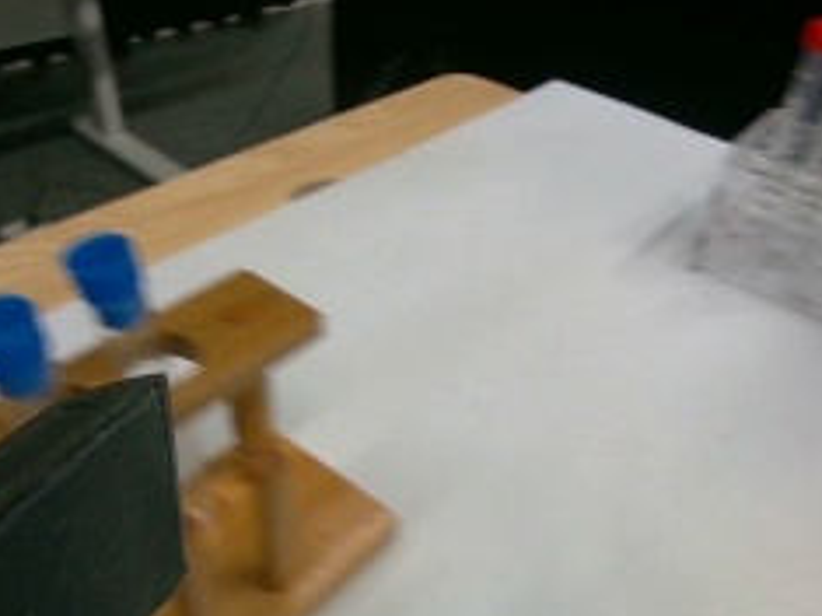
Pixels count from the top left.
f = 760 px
How wide must the gripper open to fit around the blue cap at <103, 264>? Reply in plain English.

Width-wise, the blue cap at <103, 264> comes in at 0.013 m.

What length does the blue cap at <103, 264> have? Reply in plain English.

End to end, the blue cap at <103, 264> spans about 0.022 m.

The blue cap at <103, 264> is how far from the camera? Reply in plain English.

The camera sees the blue cap at <103, 264> at a depth of 0.175 m.

